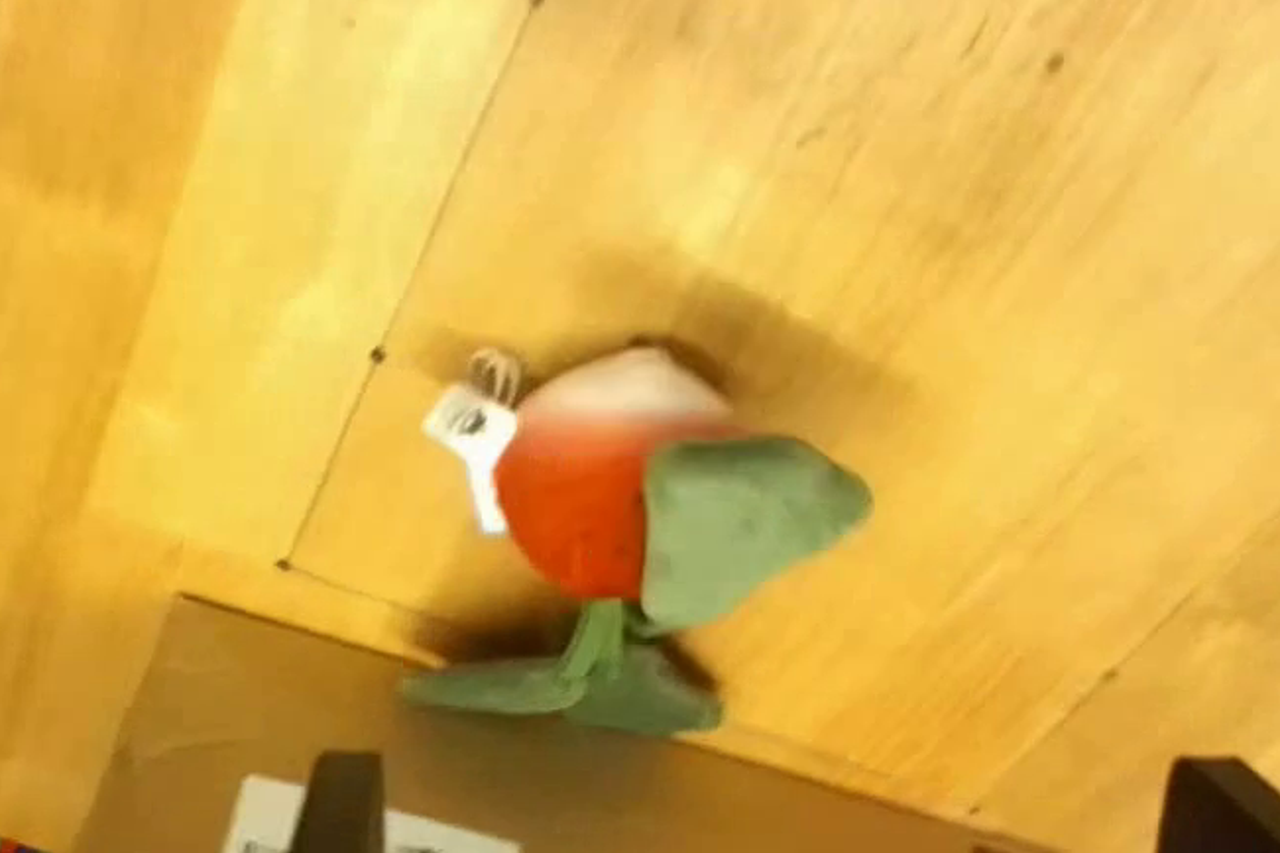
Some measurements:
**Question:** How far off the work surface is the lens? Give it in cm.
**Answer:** ~41.5 centimetres.

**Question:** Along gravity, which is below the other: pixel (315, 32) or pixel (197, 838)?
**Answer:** Pixel (315, 32).

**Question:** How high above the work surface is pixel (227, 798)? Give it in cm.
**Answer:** ~9.6 centimetres.

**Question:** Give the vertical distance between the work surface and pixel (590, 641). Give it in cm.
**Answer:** ~2.1 centimetres.

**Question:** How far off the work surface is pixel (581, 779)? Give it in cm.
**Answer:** ~4.2 centimetres.

